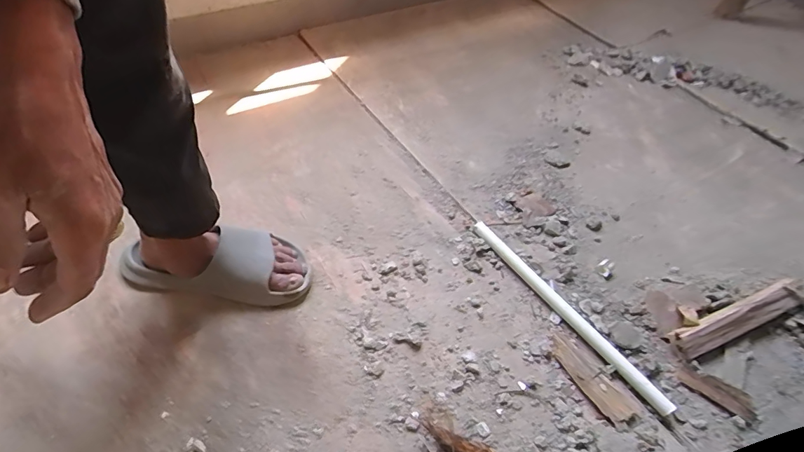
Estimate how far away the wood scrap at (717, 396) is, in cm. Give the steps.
Opposite edges: (676, 369), (755, 412)
Real size ≈ 12.0 cm
Size in pixels = √((755 − 676)² + (412 − 369)²) = 90 px
Focal length ≈ 430 px
Distance = focal length × real size ÷ size in pixels = 430 × 12.0 ÷ 90 = 57.3 cm
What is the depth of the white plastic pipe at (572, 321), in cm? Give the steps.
Opposite edges: (476, 223), (671, 414)
Real size ≈ 40.7 cm
Size in pixels = √((671 − 476)² + (414 − 223)²) = 273 px
Distance = focal length × real size ÷ size in pixels = 430 × 40.7 ÷ 273 = 64.1 cm
